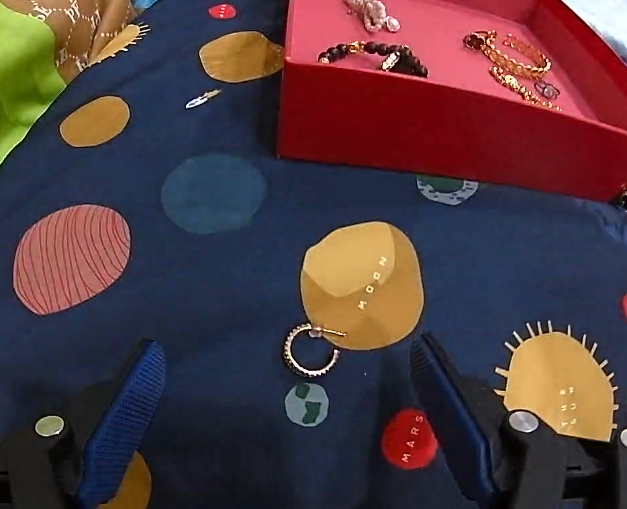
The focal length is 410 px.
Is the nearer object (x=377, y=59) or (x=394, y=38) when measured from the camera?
(x=377, y=59)

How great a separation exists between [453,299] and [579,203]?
0.11m

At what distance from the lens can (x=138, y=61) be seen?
8.02 inches

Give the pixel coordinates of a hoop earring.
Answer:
(313, 348)

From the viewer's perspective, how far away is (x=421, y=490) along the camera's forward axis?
10.9cm

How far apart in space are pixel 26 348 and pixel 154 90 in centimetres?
14.2

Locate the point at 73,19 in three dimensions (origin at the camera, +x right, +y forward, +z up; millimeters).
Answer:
(-144, 189, 141)

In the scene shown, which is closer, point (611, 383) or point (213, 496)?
point (213, 496)

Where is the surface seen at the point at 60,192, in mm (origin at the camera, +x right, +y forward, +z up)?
(-105, 147, 25)

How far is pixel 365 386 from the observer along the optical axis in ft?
0.41

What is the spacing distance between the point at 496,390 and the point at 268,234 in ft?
0.33

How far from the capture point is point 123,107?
7.04 inches

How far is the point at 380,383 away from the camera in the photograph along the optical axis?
0.418ft

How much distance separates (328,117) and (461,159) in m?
0.06

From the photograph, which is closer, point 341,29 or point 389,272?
point 389,272

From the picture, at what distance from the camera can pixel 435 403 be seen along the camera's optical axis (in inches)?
3.86

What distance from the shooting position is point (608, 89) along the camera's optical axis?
9.05 inches

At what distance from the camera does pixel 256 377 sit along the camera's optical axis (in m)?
0.12
